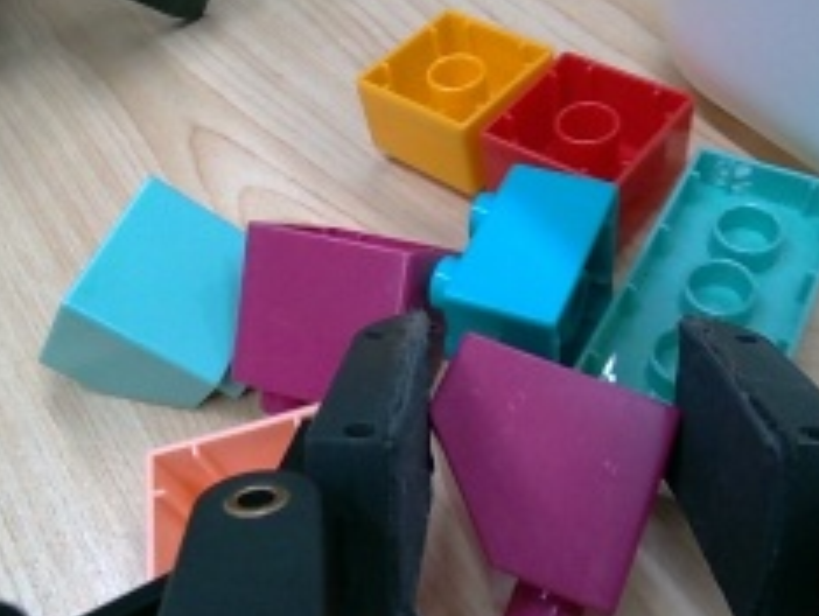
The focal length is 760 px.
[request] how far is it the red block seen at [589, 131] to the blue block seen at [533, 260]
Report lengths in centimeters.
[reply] 5.0
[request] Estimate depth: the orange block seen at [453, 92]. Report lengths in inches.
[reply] 6.4
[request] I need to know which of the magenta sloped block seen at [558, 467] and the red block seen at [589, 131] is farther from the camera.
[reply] red block
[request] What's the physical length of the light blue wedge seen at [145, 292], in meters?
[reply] 0.039
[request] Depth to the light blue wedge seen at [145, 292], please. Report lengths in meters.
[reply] 0.133
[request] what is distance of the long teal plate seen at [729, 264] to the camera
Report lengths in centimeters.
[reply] 13.9
